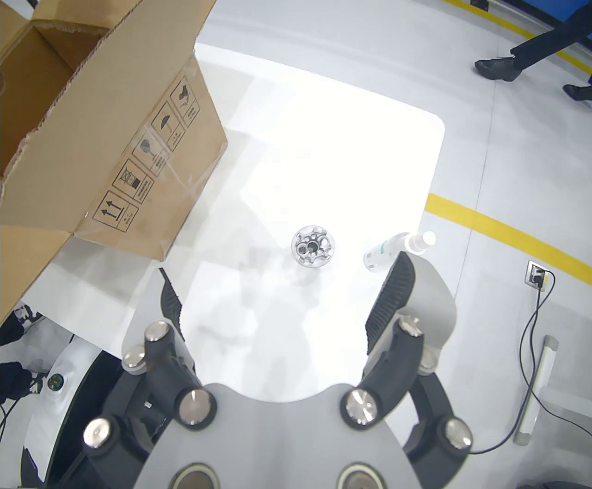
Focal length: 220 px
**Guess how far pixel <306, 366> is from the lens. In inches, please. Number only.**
12.9

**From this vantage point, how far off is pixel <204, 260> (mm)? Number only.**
358

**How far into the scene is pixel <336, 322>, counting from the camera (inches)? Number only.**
13.3

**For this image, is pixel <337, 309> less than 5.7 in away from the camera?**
no

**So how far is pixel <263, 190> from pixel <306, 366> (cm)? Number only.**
28.1

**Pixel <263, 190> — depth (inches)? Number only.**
14.8

